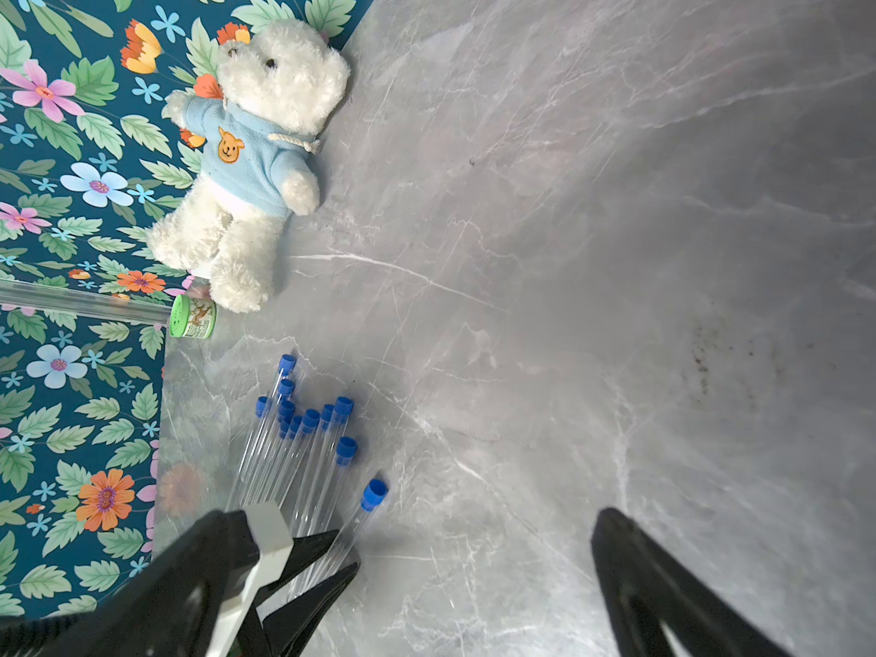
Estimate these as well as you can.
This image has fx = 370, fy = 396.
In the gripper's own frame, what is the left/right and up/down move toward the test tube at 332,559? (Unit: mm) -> 61 mm left, then 222 mm down.
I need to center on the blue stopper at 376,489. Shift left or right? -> Left.
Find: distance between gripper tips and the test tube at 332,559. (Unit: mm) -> ~266 mm.
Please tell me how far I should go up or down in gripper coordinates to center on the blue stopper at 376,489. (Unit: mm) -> 145 mm down.
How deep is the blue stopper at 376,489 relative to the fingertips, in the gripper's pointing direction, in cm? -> ~13.5 cm.
